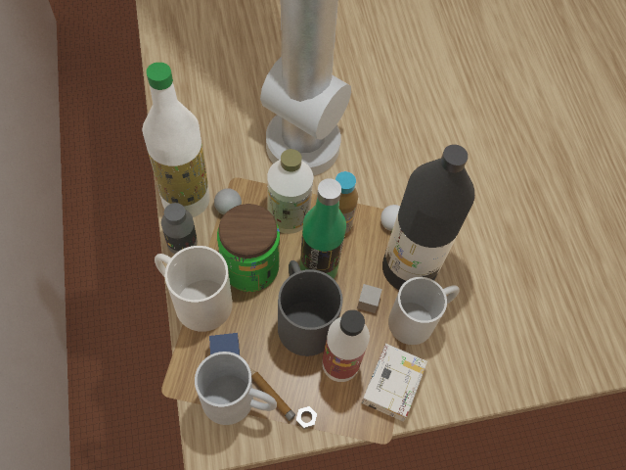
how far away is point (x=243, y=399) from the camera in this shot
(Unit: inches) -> Around 34.5 in.
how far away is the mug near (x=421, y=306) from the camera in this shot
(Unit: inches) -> Around 41.0 in.
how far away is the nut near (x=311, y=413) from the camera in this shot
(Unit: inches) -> Around 37.4 in.
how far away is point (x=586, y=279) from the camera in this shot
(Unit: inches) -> Around 42.7 in.
